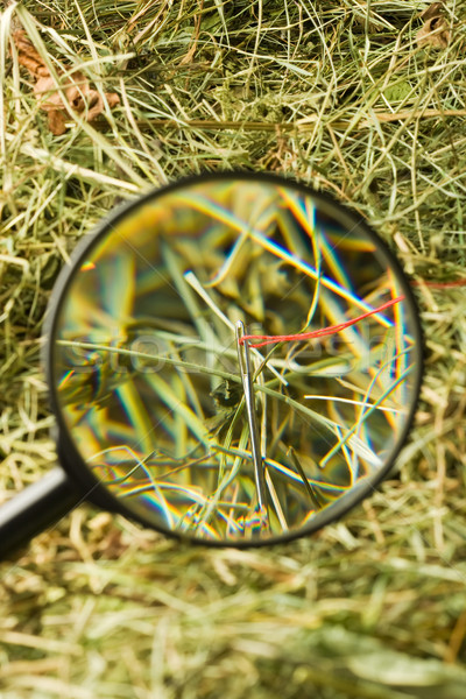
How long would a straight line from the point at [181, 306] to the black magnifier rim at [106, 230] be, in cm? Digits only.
5.0

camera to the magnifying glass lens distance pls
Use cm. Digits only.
31.2

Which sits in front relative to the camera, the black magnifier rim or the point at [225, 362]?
black magnifier rim

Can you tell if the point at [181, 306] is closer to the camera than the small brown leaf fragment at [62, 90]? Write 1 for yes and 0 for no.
1

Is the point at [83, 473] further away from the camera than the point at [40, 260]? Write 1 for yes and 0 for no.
0

